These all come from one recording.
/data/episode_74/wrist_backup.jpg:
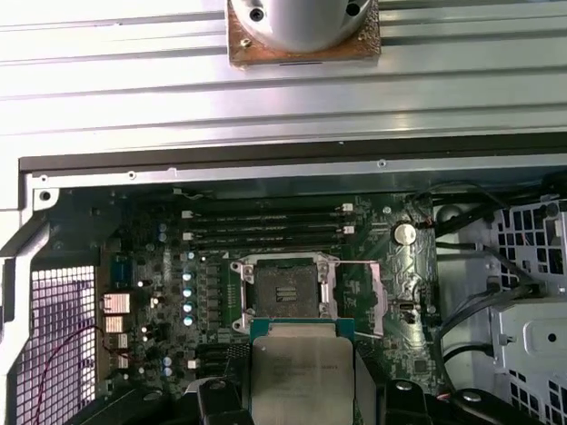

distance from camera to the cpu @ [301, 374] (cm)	15
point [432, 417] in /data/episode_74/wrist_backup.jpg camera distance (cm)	10
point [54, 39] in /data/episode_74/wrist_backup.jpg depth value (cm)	39
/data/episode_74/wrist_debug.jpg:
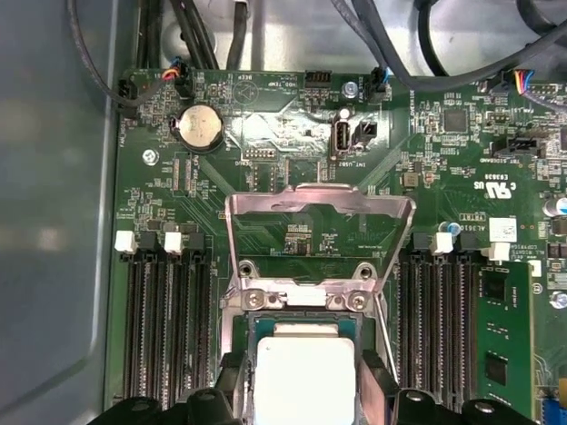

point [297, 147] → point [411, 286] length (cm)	8
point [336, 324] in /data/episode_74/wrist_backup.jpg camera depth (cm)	17
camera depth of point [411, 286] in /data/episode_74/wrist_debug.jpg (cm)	16
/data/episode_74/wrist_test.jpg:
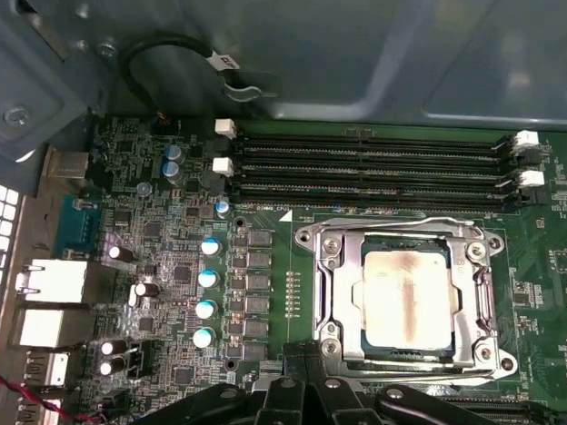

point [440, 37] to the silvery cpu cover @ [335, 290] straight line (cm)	11
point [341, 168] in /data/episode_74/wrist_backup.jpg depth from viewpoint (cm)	20
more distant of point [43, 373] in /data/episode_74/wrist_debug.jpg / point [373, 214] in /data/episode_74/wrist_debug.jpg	point [373, 214] in /data/episode_74/wrist_debug.jpg
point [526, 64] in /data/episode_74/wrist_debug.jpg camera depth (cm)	19
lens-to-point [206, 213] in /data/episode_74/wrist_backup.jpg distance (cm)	34
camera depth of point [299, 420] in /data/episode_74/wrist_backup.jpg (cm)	15
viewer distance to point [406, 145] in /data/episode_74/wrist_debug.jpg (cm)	17
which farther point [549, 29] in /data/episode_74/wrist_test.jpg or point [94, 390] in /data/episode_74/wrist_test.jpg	point [94, 390] in /data/episode_74/wrist_test.jpg
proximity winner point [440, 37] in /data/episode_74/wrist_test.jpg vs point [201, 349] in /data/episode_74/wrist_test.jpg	point [440, 37] in /data/episode_74/wrist_test.jpg
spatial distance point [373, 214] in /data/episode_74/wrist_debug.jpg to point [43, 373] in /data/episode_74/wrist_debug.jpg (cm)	15
